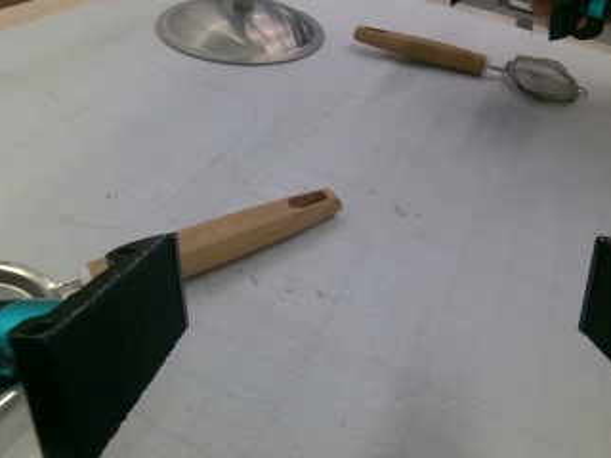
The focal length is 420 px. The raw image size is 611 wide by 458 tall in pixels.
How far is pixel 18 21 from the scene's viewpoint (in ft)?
1.17

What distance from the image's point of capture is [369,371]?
0.17 meters

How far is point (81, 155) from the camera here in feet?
0.81

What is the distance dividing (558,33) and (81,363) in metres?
0.32

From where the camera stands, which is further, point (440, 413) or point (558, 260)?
point (558, 260)

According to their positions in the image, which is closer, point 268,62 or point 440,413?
point 440,413

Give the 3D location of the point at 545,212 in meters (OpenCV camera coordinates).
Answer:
(0.148, -0.010, 0.243)

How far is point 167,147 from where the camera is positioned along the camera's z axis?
25.9 cm

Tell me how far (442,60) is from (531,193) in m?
0.17

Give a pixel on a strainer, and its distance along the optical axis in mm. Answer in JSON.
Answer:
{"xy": [472, 63], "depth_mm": 356}

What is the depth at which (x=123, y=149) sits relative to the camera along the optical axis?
9.97 inches

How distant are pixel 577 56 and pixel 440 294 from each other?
15.82 inches

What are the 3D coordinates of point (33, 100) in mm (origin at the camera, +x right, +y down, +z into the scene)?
(-174, -83, 282)

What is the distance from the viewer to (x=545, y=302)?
196mm

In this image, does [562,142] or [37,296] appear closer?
[37,296]

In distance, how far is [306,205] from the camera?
0.712ft

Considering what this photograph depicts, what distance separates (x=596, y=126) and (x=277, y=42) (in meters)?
0.28

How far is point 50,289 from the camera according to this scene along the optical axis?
174mm
